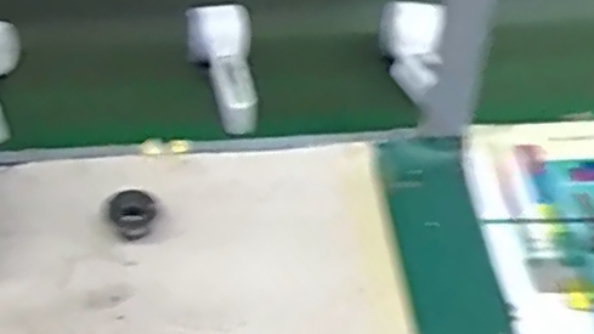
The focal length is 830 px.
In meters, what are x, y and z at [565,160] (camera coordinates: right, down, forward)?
(0.245, -0.005, 0.806)

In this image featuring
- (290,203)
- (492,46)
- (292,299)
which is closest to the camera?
(292,299)

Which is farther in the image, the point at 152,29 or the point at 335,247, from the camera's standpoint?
the point at 152,29

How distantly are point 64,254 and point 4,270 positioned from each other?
0.178 ft

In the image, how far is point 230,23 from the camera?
910 mm

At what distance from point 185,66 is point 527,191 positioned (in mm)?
418

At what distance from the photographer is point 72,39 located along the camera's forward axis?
0.989m

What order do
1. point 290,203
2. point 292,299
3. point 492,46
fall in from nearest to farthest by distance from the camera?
point 292,299 → point 290,203 → point 492,46

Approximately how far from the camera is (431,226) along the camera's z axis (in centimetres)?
74.5

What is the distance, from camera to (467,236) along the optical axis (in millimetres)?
731

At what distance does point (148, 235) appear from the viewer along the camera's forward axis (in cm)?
73.2

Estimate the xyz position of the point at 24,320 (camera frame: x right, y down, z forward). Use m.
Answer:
(-0.224, 0.127, 0.666)

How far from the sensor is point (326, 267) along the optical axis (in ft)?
2.300

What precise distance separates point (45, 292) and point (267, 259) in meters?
0.191

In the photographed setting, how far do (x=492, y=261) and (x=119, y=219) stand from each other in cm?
31.8

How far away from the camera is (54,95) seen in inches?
37.64

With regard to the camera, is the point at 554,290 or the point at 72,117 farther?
the point at 72,117

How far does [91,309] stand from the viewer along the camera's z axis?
675 millimetres

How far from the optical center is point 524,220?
0.743 meters

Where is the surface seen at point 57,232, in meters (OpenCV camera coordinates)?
(-0.216, 0.059, 0.733)

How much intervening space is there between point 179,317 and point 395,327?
0.170 meters

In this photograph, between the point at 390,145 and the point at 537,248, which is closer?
the point at 537,248

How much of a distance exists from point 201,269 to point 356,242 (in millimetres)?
134
